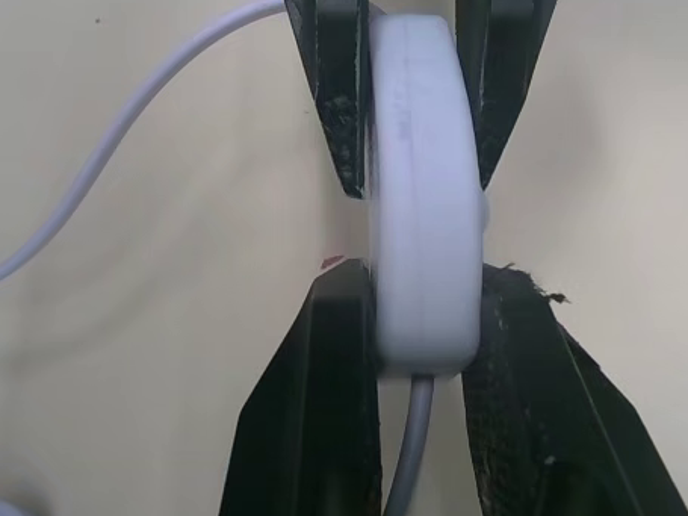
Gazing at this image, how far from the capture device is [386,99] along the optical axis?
0.254 ft

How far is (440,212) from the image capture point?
0.073 meters

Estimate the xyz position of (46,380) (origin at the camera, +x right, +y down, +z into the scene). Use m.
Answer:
(-0.084, 0.034, 0.172)

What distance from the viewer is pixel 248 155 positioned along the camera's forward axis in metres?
0.187

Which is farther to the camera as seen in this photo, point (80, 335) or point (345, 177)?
point (80, 335)

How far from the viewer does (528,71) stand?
85 mm

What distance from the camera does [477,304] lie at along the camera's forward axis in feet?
0.241

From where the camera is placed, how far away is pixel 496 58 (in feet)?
0.276

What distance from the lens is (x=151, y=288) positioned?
175 mm

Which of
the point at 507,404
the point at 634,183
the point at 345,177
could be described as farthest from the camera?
the point at 634,183

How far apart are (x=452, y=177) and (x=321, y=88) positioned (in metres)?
0.025

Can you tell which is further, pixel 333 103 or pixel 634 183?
pixel 634 183

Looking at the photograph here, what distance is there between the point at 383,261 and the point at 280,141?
0.121 metres

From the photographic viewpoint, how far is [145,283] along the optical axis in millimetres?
177

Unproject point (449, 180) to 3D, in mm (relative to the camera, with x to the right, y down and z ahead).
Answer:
(13, -10, 75)

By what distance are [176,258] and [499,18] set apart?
12.4cm

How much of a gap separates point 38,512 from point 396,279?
0.442ft
